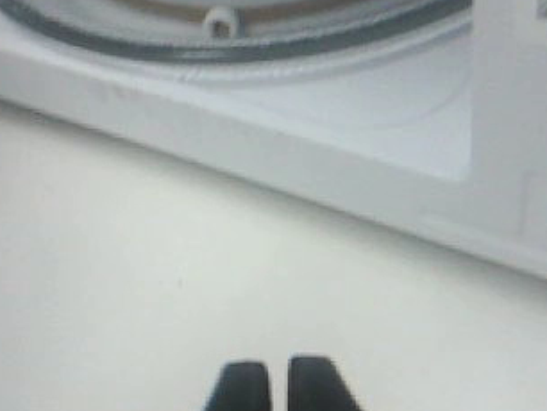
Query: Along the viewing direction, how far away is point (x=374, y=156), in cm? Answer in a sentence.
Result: Seen from the camera, point (x=374, y=156) lies at a depth of 24.0 cm.
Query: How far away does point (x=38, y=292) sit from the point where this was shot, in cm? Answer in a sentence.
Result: Point (x=38, y=292) sits 27.9 cm from the camera.
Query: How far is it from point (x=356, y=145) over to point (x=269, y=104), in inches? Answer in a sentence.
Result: The distance separating point (x=356, y=145) and point (x=269, y=104) is roughly 1.3 in.
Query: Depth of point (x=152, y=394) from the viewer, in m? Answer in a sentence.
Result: From the viewpoint of this photo, point (x=152, y=394) is 0.249 m away.
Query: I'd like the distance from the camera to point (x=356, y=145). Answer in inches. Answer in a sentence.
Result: The depth of point (x=356, y=145) is 9.6 in.
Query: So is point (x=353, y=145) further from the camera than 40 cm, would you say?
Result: Nope
